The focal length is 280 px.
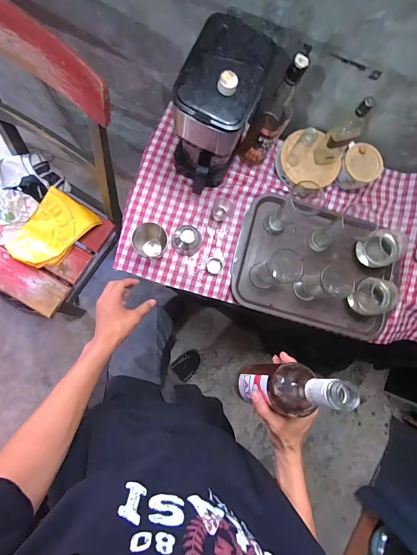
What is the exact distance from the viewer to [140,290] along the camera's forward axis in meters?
1.310

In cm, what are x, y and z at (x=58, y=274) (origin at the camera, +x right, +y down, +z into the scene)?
(-48.2, -1.0, 89.2)

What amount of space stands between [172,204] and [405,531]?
4.987ft

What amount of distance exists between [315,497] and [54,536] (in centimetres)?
151.5

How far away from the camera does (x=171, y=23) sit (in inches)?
21.24

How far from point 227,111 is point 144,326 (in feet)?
1.599

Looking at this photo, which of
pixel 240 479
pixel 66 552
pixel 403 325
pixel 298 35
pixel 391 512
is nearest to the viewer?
pixel 66 552

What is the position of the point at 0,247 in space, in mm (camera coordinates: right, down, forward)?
(-645, -92, 857)

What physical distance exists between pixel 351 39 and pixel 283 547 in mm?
753

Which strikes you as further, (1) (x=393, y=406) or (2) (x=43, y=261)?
(1) (x=393, y=406)

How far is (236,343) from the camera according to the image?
1365 millimetres

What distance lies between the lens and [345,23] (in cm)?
47.3

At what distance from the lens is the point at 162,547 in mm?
207

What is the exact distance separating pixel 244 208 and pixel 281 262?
6.76 inches

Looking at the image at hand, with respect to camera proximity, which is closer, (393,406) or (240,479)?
(240,479)

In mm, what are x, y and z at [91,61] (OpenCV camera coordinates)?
(-295, -546, 700)

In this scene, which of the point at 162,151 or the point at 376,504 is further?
the point at 376,504

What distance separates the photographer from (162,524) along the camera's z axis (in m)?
0.229

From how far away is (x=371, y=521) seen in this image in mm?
1241

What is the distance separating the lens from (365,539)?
123.1 centimetres

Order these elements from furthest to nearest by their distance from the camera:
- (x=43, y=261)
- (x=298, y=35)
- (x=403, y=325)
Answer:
1. (x=43, y=261)
2. (x=403, y=325)
3. (x=298, y=35)

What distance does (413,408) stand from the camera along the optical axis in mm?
1278

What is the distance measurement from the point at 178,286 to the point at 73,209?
449 millimetres
